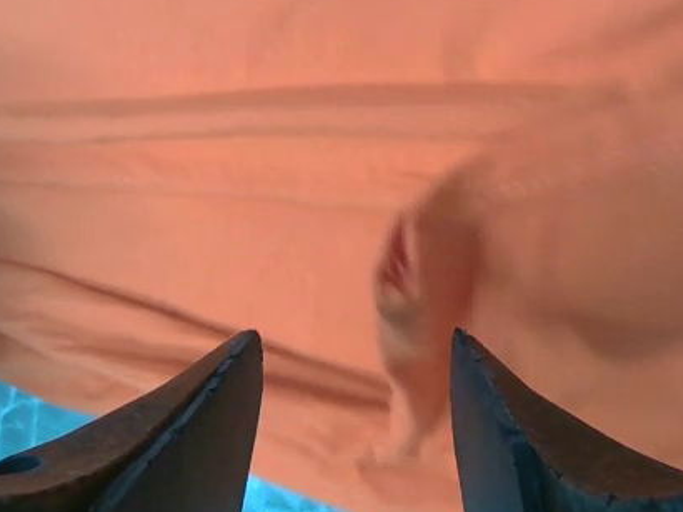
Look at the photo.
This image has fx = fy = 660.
What's the z-distance of point x=533, y=262 from the camera, in inches? A rough figure will do.
7 inches
Estimate how far from the lens point x=665, y=439 is. Measure in inches. A rough figure will do.
7 inches
Which object has the greater depth, point x=19, y=137 or point x=457, y=504?
point x=19, y=137
please estimate depth for point x=320, y=414
Measure in inches. A rough figure will do.
10 inches
Point x=84, y=110 or point x=139, y=409: which one is nearer the camera?
point x=139, y=409
need distance point x=84, y=110 to point x=665, y=439
Measure in inches. A rough figure will do.
10 inches
Calculate the distance from point x=457, y=504 to point x=533, y=262. Measure in inches. A rough figure will do.
4 inches
